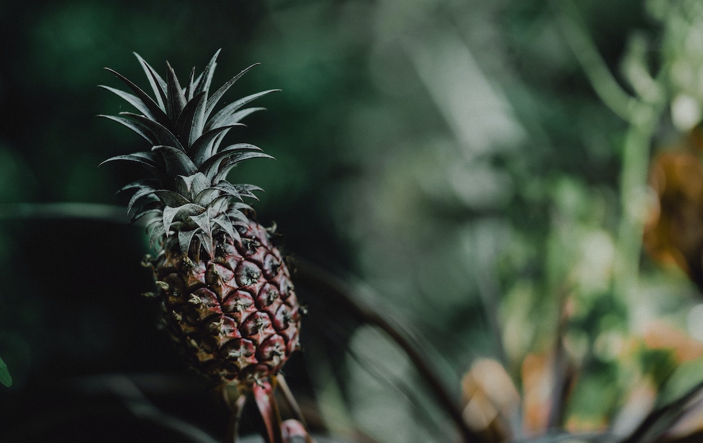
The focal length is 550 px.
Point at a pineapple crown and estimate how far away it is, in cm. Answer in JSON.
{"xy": [187, 157], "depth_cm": 33.8}
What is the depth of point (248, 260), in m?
0.354
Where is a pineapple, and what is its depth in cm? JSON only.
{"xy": [207, 230], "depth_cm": 32.5}
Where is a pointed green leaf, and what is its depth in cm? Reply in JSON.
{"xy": [232, 109], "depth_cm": 36.3}
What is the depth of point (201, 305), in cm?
33.6
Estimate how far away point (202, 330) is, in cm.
34.2
